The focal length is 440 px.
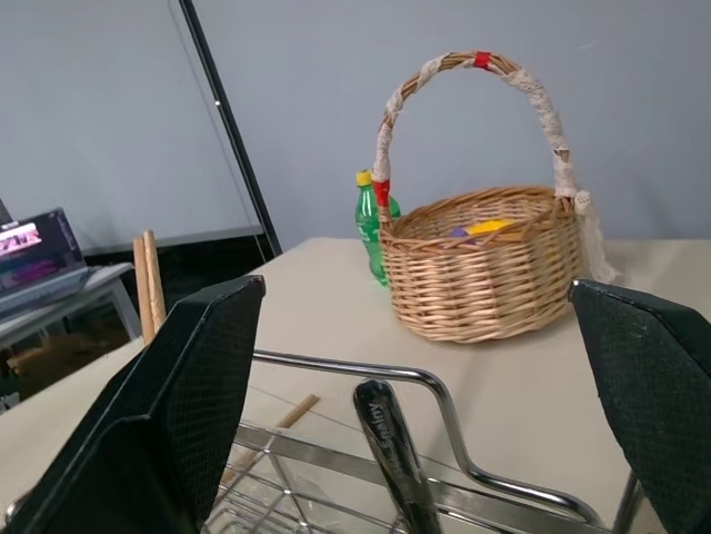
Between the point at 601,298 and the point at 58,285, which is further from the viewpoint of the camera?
the point at 58,285

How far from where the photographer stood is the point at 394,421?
0.12 metres

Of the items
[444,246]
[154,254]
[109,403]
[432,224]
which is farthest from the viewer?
[432,224]

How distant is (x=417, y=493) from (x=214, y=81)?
1.20 meters

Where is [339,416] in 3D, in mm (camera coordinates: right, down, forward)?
(-11, 129, 377)

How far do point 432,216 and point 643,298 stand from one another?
478 millimetres

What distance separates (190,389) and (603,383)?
0.256 feet

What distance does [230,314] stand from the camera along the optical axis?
0.08 m

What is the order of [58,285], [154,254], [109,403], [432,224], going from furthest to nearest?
[58,285]
[432,224]
[154,254]
[109,403]

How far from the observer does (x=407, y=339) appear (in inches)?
17.77

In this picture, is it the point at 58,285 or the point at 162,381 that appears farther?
the point at 58,285

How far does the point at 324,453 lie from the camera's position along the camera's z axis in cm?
16.0

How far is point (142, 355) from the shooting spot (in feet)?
0.22

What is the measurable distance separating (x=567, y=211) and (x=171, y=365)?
0.41 meters

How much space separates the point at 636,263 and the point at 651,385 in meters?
0.47

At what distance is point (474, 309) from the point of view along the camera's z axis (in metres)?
0.40

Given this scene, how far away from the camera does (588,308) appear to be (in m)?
0.09

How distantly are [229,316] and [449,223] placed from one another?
51.1cm

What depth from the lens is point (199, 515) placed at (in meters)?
0.07

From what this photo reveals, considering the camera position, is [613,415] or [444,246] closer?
[613,415]

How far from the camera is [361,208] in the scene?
1.912 feet

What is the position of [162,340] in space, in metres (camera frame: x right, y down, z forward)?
(-0.029, 0.012, 0.068)

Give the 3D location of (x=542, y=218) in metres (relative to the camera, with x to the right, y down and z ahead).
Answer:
(0.169, -0.042, 0.387)
